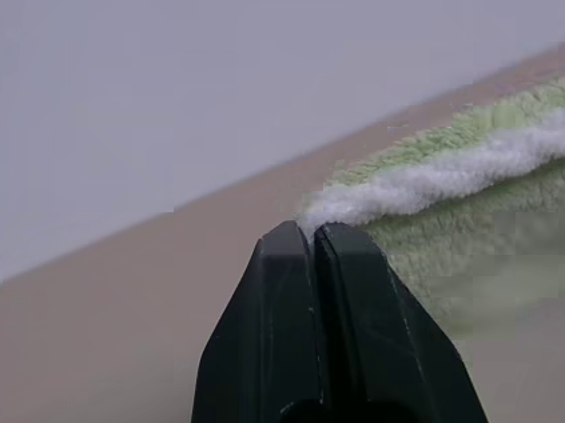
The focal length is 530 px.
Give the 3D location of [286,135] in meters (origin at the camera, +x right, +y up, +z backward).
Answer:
(0.004, 0.088, -0.602)

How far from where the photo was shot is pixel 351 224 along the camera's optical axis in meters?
0.098

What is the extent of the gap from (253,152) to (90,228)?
0.656 ft

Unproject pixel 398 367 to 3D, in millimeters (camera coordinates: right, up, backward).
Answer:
(14, -18, -63)

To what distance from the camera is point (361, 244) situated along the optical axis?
0.083 m

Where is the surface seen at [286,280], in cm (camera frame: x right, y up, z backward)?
(0.1, -1.0, -7.3)

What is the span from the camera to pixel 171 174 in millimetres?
575

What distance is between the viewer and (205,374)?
0.212ft

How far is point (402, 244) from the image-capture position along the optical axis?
0.106m

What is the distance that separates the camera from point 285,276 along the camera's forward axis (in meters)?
0.074

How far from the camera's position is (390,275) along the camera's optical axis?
76 mm

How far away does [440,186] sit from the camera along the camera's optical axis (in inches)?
3.90

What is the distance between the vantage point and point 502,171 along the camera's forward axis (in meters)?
0.100

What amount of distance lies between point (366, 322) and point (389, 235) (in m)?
0.039

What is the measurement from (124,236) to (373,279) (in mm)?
530

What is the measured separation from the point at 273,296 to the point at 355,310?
0.036 feet
